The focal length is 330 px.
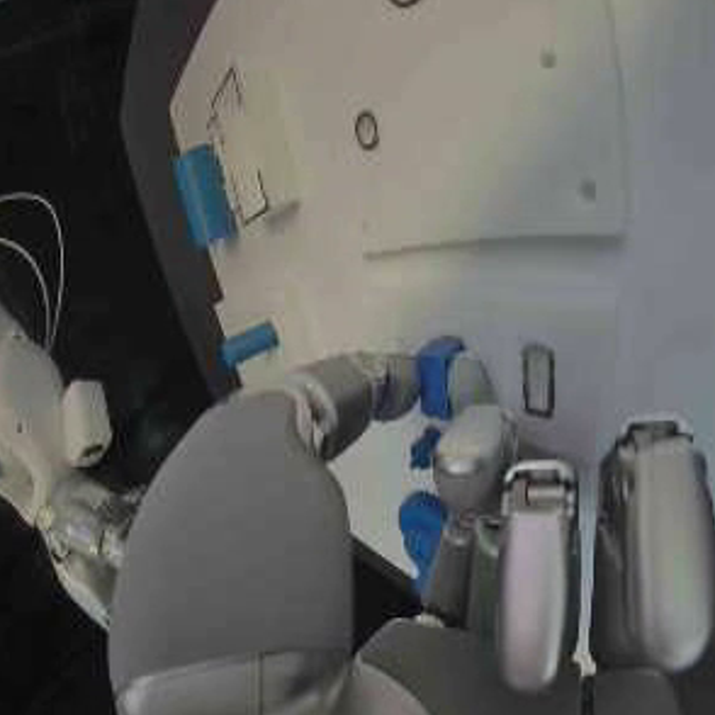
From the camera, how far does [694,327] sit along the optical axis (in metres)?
0.061

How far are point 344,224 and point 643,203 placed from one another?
11.4 cm

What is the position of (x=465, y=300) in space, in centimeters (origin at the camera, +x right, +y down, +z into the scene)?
(3.9, -1.8, 11.8)

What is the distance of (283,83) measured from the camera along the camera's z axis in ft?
0.451

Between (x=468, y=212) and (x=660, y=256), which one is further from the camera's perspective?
(x=468, y=212)

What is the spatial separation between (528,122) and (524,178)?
13mm

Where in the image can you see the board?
(548, 69)

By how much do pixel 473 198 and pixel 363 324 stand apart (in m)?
0.080

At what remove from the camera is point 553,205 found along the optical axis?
8.0 centimetres

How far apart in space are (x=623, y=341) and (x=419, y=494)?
0.477 ft

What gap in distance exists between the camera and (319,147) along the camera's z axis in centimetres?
13.7

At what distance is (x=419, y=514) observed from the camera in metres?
0.191

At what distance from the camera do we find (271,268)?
208 mm

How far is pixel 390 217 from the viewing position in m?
0.124

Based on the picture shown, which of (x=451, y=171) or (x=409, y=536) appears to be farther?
(x=409, y=536)

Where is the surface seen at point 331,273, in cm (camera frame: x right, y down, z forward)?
(-1.3, -3.4, 16.7)

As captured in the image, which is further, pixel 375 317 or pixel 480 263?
pixel 375 317

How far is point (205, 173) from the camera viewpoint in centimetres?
20.0
